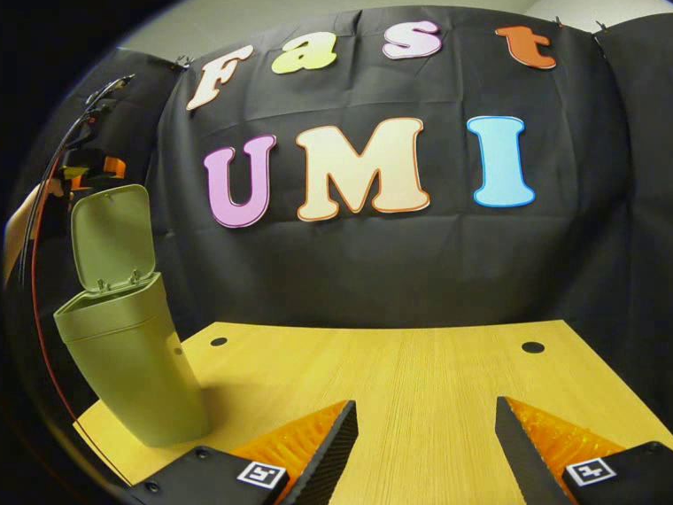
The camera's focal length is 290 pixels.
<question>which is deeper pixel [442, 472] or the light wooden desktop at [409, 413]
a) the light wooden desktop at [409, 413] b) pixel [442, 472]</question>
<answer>a)</answer>
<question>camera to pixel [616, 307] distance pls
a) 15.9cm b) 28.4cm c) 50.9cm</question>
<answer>c)</answer>
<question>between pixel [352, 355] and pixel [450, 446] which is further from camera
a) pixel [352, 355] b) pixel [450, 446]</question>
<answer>a)</answer>
